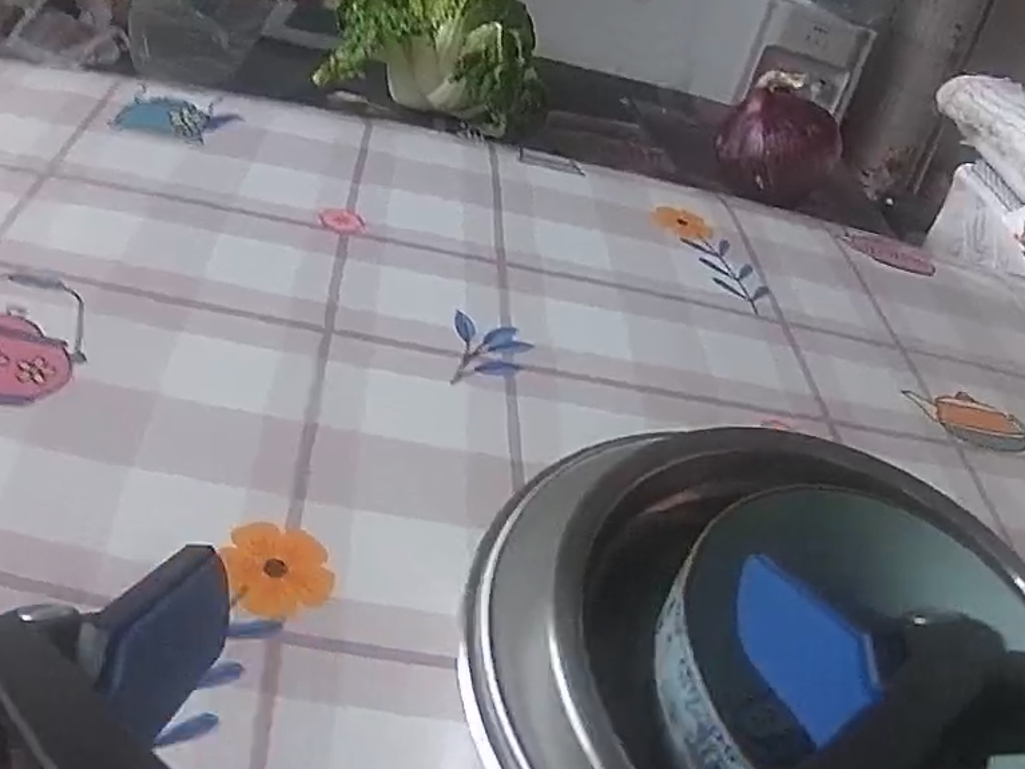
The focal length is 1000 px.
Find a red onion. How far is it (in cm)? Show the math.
Location: (775, 150)
Edges: (724, 120), (830, 173)
Apparent size = √((830 - 724)² + (173 - 120)²) = 119 px
Physical size ≈ 9.3 cm
Distance = focal length · physical size / apparent size = 1000 · 9.3 / 119 = 78.2 cm
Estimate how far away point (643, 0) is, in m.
2.131
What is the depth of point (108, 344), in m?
0.354
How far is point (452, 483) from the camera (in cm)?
34.1
